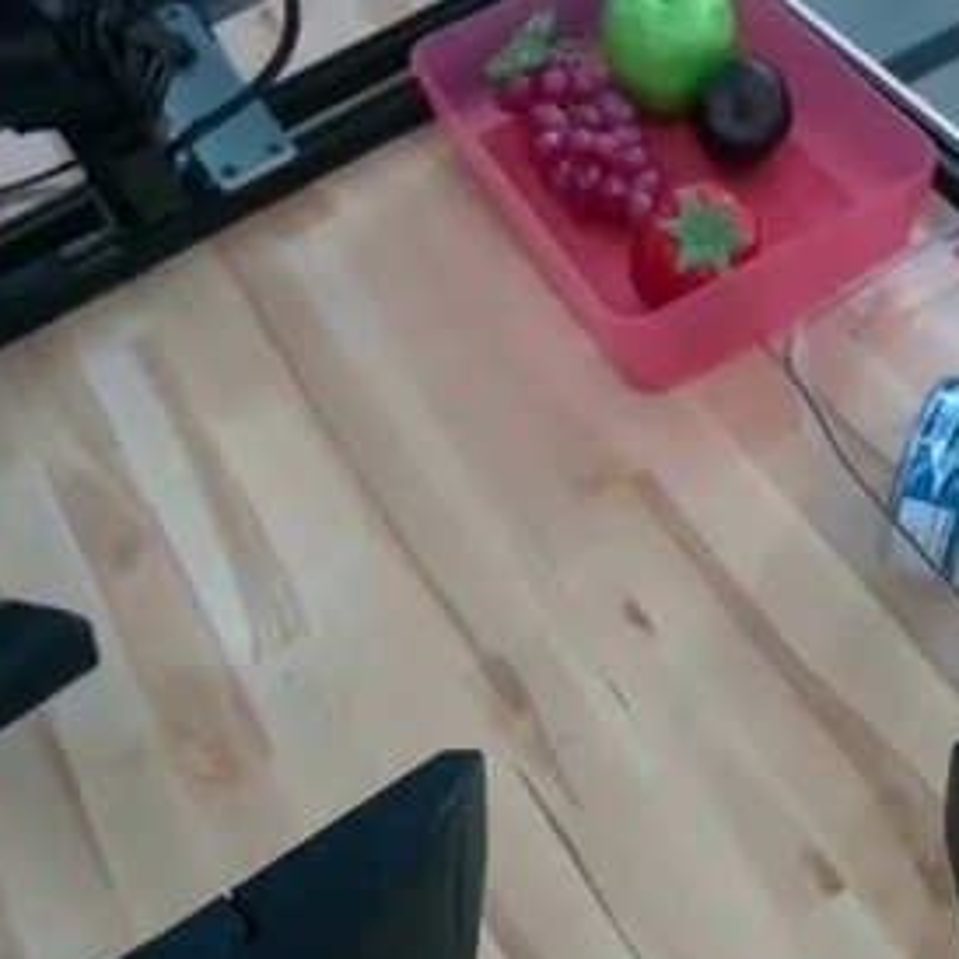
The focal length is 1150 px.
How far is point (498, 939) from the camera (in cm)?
46.8
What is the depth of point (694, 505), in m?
0.553
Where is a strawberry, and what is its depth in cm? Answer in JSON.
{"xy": [698, 239], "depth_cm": 55.5}
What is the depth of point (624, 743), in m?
0.501
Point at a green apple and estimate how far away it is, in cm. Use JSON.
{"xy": [677, 47], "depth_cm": 62.1}
